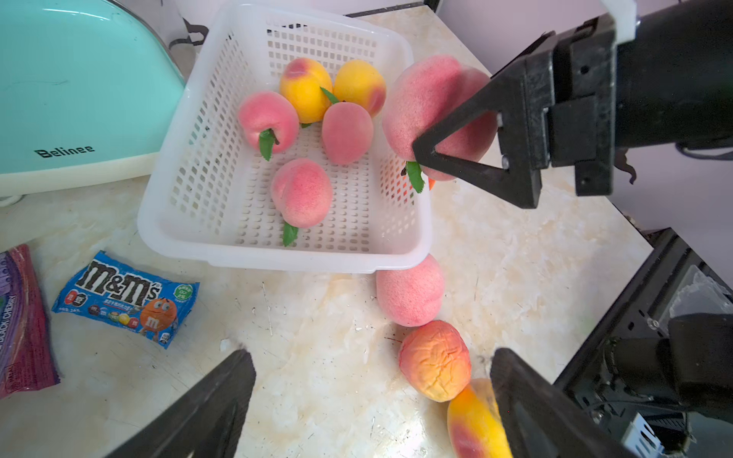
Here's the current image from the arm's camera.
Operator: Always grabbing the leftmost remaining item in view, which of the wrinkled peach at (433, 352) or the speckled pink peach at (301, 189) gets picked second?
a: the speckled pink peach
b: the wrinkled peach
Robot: b: the wrinkled peach
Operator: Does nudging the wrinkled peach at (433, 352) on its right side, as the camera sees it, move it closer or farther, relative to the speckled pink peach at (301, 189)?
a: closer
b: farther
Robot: a: closer
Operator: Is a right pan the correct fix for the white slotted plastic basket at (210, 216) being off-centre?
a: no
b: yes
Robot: a: no
